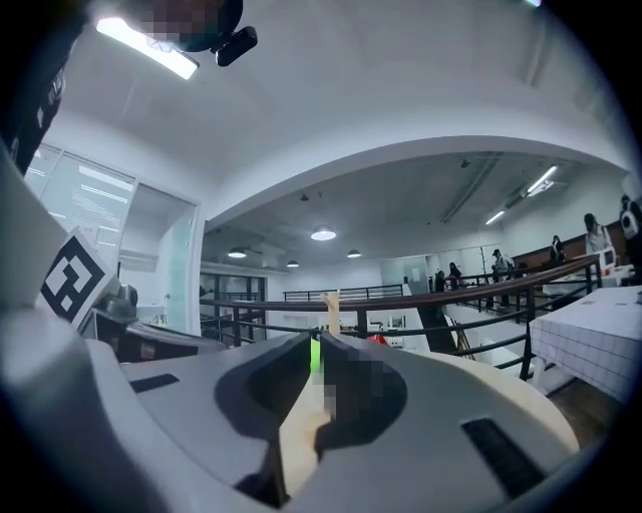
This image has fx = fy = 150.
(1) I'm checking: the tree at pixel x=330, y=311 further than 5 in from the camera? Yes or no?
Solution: yes
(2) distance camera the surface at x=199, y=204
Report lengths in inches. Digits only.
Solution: 69.9
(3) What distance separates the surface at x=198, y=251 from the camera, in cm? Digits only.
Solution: 174.3
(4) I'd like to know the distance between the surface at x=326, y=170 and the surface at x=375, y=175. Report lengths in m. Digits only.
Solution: 2.358
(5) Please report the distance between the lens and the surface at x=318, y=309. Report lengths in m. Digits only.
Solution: 1.083
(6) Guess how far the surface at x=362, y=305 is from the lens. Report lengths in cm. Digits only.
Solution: 96.8
